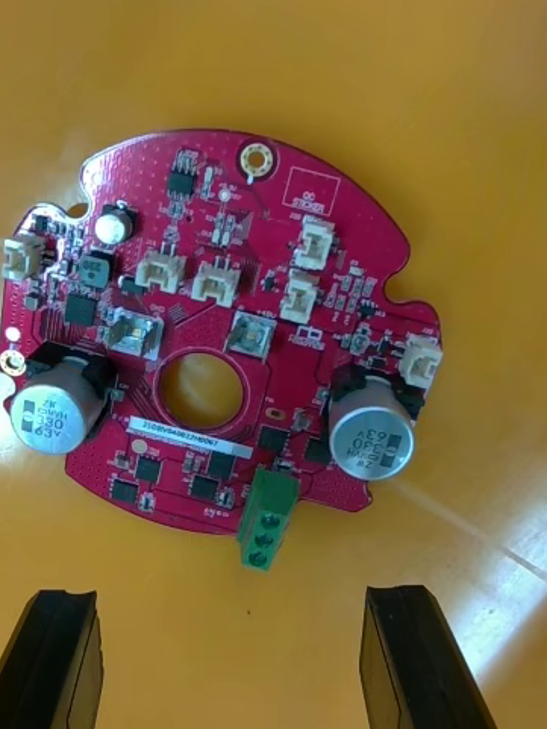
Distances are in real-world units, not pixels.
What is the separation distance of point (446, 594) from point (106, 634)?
8.6 cm

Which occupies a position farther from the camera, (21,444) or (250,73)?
(21,444)

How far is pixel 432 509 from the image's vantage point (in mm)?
144

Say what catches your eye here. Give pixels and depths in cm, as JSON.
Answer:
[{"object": "round red circuit board", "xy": [215, 343], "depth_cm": 12.4}]

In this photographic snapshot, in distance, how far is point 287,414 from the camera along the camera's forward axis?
130mm

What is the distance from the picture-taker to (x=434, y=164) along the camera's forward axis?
0.405 feet

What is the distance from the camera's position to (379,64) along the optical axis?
118mm

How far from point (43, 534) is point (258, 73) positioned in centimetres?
11.9

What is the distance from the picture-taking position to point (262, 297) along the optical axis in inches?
4.71

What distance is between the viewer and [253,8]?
116 millimetres

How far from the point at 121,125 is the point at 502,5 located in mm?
80

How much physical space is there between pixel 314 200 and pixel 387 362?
36 millimetres

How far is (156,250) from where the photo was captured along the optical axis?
11.6cm

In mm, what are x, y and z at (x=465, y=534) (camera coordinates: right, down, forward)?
(45, 40, 145)

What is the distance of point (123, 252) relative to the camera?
0.117 meters

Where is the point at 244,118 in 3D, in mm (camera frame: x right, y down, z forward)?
(-6, -51, 121)

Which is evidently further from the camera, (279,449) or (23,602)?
(23,602)
